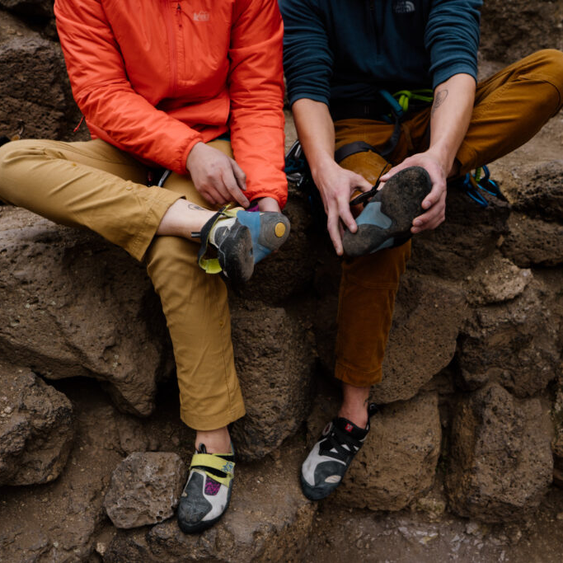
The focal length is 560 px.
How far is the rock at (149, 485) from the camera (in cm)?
196.4
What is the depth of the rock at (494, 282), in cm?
251.4
